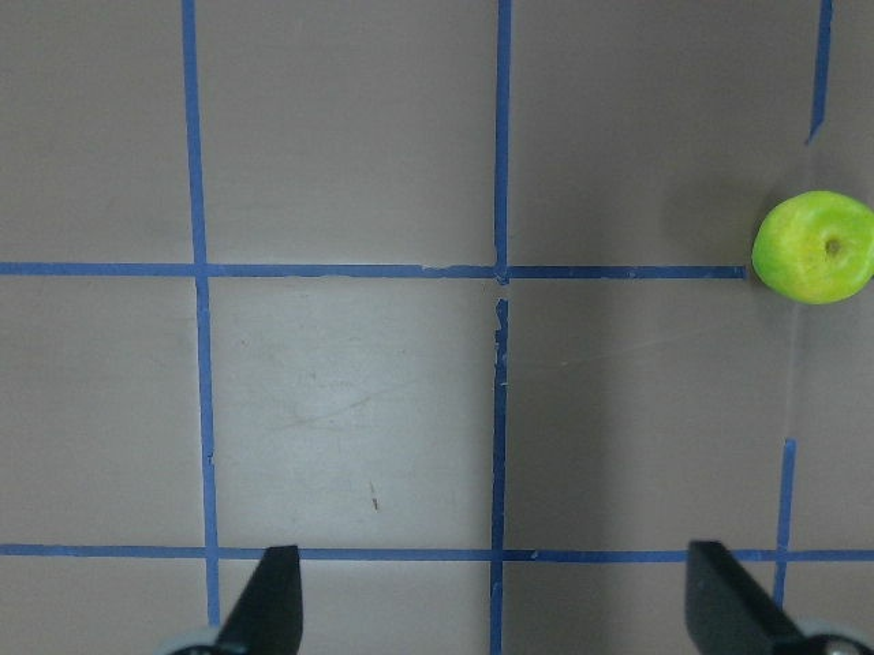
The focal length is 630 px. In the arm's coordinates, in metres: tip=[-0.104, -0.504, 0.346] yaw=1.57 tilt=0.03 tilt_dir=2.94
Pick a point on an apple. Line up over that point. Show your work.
Apple: pixel (814, 239)
Spot straight below the gripper: (457, 363)
Gap right in the picture ≈ 0.247 m
Gap up in the picture ≈ 0.090 m
Picture right, in the arm's axes = (cos(yaw), sin(yaw)) = (cos(1.57), sin(1.57)) = (0.001, 1.000)
Picture up, in the arm's axes = (-sin(yaw), cos(yaw)) = (-1.000, 0.001)
Move = gap right × picture right + gap up × picture up = 0.247 × (0.001, 1.000) + 0.090 × (-1.000, 0.001) = (-0.090, 0.247) m
Goal = tip + move = (-0.104, -0.504) + (-0.090, 0.247) = (-0.194, -0.257) m
Distance to move = √((-0.090)² + 0.247²) = 0.263 m
Lined up to begin with (within 0.02 m)? 0.263 ≥ 0.02, so no
